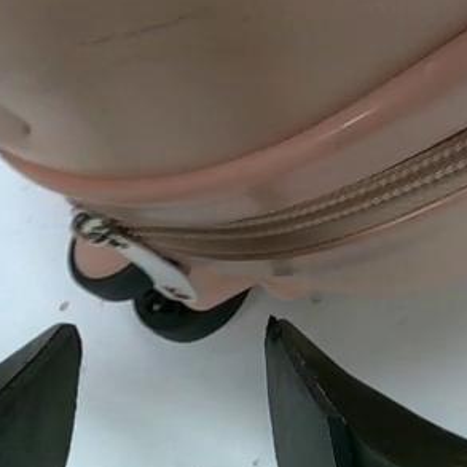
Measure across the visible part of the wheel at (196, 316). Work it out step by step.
Real span ≈ 3.7 cm
Opposite edges: (137, 315), (231, 317)
Span in the image = √((231 − 137)² + (317 − 315)²) = 94 px
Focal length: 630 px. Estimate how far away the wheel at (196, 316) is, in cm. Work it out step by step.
Depth = focal length × real span ÷ span in the image = 630 × 3.7 ÷ 94 = 24.8 cm
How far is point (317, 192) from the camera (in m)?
0.113
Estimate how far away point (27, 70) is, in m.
0.087
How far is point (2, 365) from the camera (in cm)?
11.4
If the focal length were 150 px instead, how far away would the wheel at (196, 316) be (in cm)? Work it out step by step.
Depth = focal length × real span ÷ span in the image = 150 × 3.7 ÷ 94 = 5.9 cm
